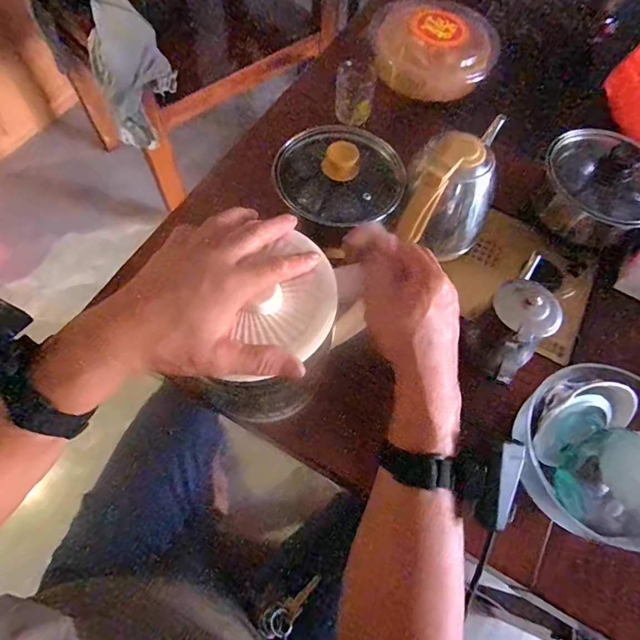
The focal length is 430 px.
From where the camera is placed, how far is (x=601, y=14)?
700mm

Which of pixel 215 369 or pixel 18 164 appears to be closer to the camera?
pixel 215 369

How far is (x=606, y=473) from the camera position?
0.436 metres

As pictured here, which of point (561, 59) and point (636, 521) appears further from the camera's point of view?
point (561, 59)

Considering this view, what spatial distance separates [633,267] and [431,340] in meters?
0.358

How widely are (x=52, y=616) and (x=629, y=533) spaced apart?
48.5 cm

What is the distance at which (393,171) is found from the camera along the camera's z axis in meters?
0.522

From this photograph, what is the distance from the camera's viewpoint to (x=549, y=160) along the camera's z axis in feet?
1.882

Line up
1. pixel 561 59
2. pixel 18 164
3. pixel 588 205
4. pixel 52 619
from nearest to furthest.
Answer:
pixel 52 619 < pixel 588 205 < pixel 561 59 < pixel 18 164

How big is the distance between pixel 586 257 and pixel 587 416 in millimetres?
229

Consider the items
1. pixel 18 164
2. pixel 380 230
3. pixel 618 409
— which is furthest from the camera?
pixel 18 164

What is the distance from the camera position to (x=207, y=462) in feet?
2.228

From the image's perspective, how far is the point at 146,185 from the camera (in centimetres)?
168.0

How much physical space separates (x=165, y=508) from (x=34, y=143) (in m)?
1.505

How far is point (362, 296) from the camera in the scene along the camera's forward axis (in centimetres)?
40.7

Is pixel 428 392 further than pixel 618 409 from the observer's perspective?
No

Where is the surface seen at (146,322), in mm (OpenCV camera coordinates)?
(-126, 2, 315)

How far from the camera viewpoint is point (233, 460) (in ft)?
3.573

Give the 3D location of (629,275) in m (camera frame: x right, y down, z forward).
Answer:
(0.390, -0.056, 0.548)

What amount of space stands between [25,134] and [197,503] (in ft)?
5.073

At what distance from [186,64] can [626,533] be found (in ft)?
5.567

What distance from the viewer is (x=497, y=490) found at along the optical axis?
34.1 cm

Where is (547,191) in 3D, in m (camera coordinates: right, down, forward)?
(0.305, -0.172, 0.581)
